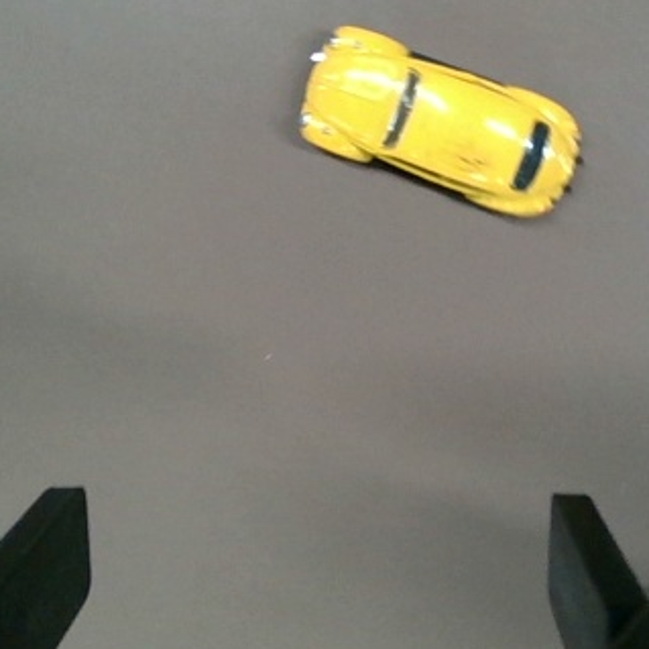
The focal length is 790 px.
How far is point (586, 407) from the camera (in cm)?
32.4
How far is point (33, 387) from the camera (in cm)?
33.1
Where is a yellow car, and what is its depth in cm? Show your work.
Position in the image: (497, 143)
Edges: (310, 78), (573, 170)
Span in the image = √((573 − 310)² + (170 − 78)²) = 279 px
Real span ≈ 10.4 cm
Distance from the camera = focal length × real span ÷ span in the image = 790 × 10.4 ÷ 279 = 29.4 cm
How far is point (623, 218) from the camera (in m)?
0.315
